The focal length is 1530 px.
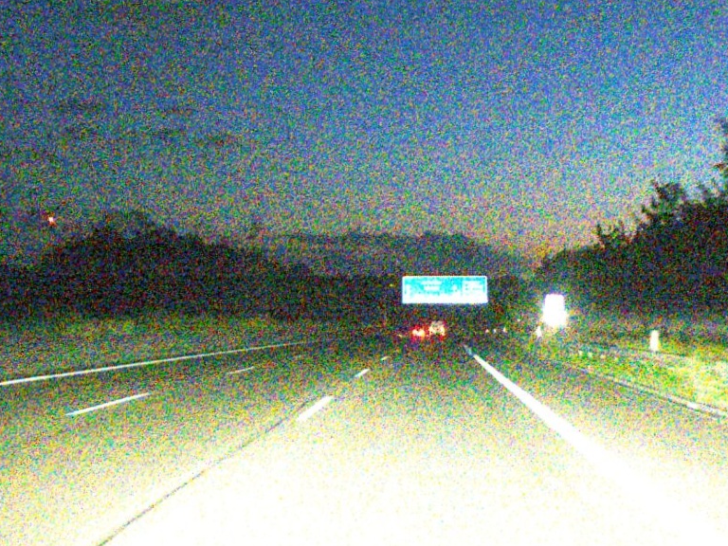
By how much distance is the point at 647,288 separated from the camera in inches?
2286

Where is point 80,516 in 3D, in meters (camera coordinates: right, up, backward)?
(-2.12, -1.74, -11.58)

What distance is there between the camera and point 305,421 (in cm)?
2235

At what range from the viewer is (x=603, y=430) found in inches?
843

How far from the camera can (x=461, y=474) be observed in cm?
1509

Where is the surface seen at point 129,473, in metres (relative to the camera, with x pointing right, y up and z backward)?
(-2.25, -1.84, -14.86)

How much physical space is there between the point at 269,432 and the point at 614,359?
26.7m

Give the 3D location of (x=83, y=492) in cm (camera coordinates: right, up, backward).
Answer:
(-238, -179, -1320)

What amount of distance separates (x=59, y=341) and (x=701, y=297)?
62.5 feet

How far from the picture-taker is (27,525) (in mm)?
11037

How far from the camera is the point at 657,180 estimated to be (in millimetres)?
60016

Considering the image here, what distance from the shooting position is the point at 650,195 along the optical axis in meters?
59.8

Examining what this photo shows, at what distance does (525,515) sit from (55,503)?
374 centimetres

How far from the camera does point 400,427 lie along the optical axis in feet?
70.0

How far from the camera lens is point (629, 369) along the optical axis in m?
39.5
